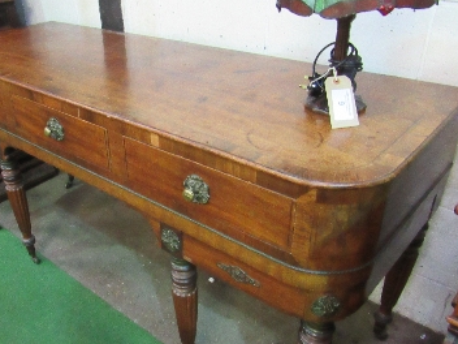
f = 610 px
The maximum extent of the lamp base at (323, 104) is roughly 0.15 meters.
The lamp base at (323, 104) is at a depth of 1.43 meters.
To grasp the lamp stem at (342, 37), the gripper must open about 0.03 meters.
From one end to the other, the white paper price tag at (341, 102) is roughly 0.11 meters.
